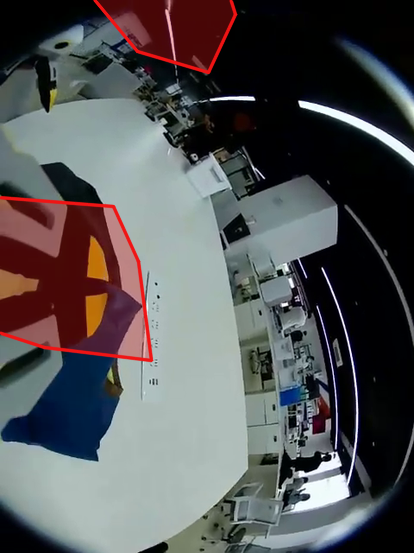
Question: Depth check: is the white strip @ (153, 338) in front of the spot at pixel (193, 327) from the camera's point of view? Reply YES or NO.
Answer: YES.

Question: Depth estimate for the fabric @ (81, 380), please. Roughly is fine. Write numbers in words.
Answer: One hundred ninety-two millimetres.

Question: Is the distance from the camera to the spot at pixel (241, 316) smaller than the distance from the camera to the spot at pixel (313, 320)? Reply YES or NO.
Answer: YES.

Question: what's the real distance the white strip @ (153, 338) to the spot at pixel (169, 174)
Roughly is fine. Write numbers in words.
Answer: Eight hundred ten millimetres.

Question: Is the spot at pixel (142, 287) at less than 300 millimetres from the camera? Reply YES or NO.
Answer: NO.

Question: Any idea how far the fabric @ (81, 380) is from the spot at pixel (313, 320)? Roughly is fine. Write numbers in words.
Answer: Six thousand seven hundred forty-four millimetres.

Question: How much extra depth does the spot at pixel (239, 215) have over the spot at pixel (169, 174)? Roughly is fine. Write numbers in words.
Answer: One thousand five hundred sixty-eight millimetres.

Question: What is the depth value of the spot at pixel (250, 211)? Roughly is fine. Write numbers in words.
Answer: Two thousand six hundred ninety-three millimetres.

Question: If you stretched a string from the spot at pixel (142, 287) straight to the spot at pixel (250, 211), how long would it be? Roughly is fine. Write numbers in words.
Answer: Two thousand seven hundred ninety-two millimetres.

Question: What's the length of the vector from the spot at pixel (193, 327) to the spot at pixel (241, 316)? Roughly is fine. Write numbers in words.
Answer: One thousand seven hundred ninety-one millimetres.

